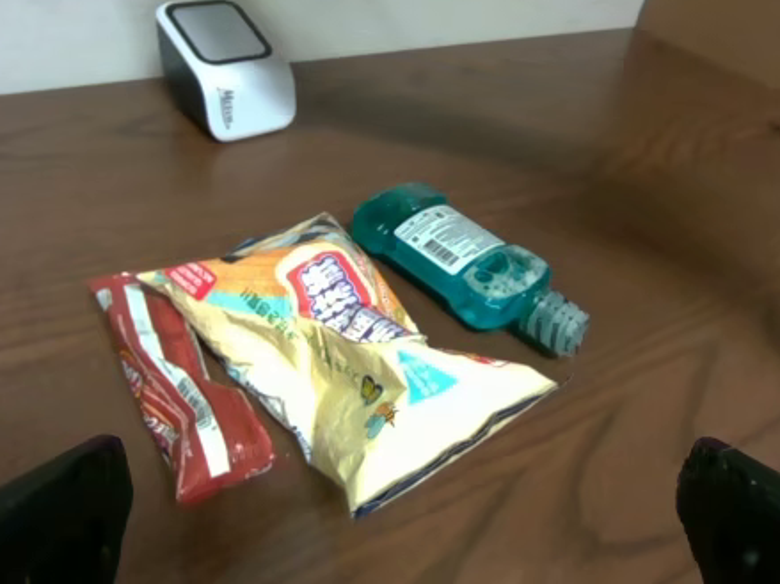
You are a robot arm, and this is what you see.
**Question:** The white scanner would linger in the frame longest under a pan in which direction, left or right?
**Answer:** left

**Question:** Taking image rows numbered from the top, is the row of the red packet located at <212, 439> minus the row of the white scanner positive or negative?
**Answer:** positive

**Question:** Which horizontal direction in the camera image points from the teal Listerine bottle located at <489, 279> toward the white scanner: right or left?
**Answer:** left

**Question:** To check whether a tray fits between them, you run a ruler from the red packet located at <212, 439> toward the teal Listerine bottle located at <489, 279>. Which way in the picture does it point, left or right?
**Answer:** right

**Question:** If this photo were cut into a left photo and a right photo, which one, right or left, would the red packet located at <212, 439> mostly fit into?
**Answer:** left

